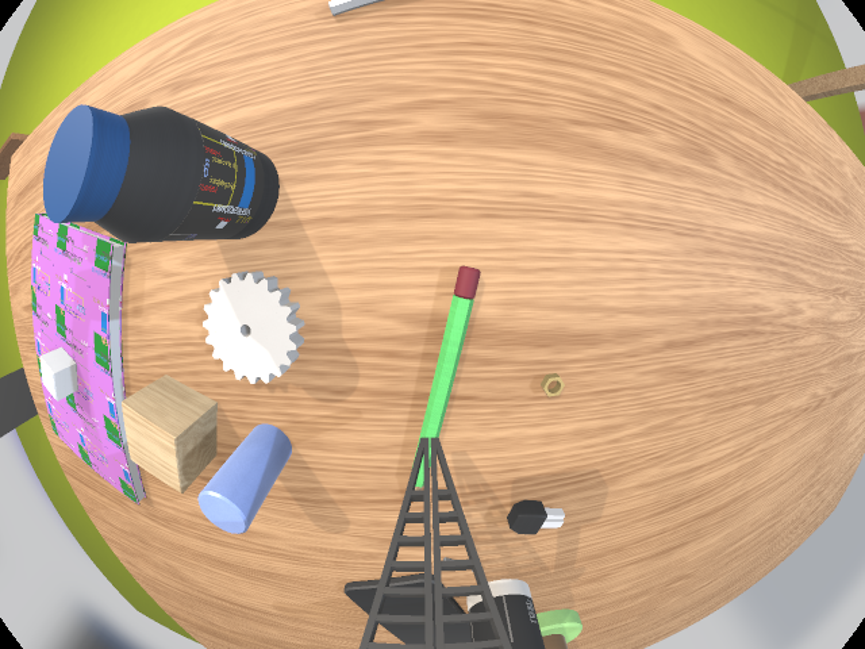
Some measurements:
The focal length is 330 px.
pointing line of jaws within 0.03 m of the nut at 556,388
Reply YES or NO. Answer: NO.
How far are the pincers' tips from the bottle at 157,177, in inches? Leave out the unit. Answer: 5.0
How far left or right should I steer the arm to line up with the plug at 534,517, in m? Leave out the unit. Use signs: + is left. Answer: -0.058
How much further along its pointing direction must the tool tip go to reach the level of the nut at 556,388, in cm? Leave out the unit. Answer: 2.9
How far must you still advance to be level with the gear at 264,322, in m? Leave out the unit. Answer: 0.032
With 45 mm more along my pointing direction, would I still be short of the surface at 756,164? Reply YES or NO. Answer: YES.
